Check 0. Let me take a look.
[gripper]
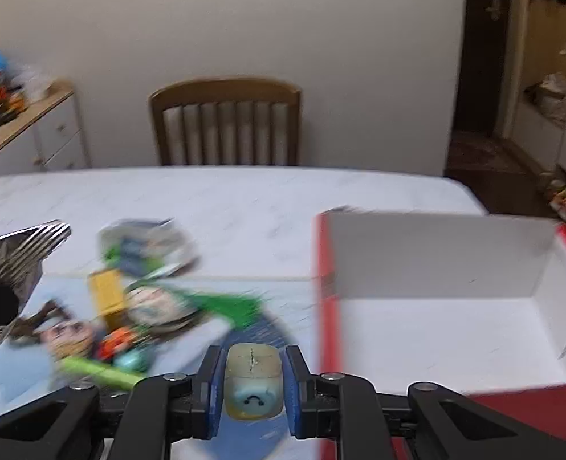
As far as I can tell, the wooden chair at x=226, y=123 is 1.29 metres from the camera.
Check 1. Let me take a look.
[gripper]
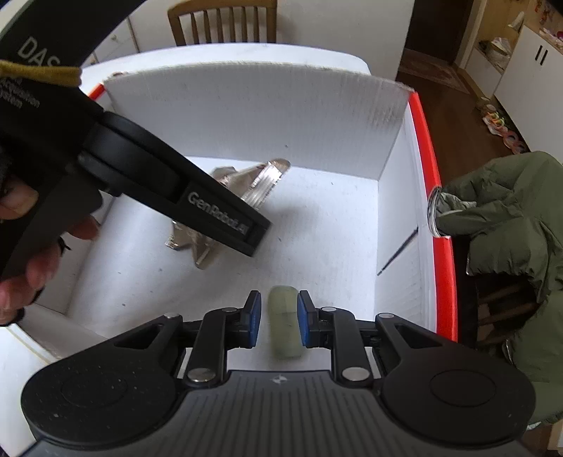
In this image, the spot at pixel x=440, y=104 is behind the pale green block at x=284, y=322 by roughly 1.36 metres.
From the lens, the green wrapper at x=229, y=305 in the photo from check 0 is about 0.45 metres away.
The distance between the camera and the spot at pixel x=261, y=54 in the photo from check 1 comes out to 0.38 metres.
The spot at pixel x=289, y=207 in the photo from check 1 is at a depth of 0.23 metres.
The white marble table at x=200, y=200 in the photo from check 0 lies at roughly 0.65 metres from the camera.
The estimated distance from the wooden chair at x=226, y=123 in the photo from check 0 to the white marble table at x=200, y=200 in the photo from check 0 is 0.71 metres.
